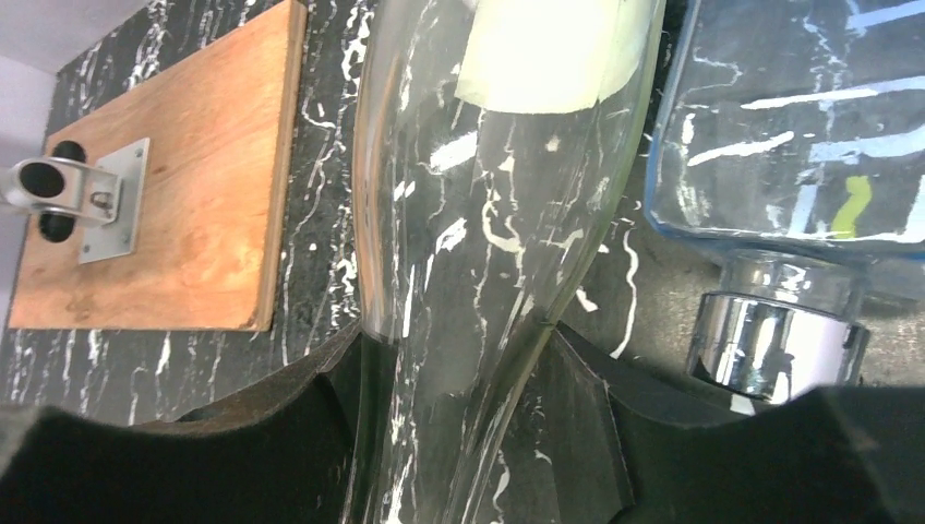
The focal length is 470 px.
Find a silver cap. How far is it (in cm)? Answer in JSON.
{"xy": [772, 348], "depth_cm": 9.9}
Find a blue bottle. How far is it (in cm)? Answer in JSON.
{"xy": [784, 188], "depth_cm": 10.3}
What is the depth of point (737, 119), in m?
0.110
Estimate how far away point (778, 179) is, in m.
0.104
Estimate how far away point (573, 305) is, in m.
0.187
